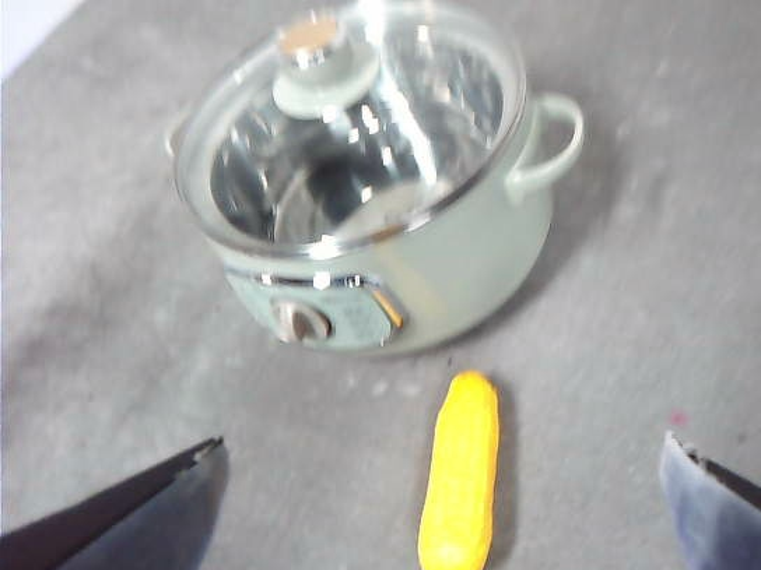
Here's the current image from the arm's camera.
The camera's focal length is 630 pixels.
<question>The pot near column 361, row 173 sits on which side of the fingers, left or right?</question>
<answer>left</answer>
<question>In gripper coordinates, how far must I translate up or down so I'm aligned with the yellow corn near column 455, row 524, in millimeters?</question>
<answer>158 mm down</answer>
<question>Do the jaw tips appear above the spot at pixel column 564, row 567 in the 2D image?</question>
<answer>yes</answer>
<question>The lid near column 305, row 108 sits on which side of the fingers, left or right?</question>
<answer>left</answer>
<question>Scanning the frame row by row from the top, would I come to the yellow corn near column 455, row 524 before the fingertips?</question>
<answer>no</answer>
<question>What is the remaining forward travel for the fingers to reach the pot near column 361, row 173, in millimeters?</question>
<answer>~409 mm</answer>
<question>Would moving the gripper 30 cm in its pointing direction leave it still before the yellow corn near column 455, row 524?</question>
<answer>no</answer>
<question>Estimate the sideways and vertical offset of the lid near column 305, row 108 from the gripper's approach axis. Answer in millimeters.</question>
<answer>93 mm left, 61 mm up</answer>
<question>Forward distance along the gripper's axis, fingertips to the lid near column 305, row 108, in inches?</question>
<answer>~11.6 in</answer>
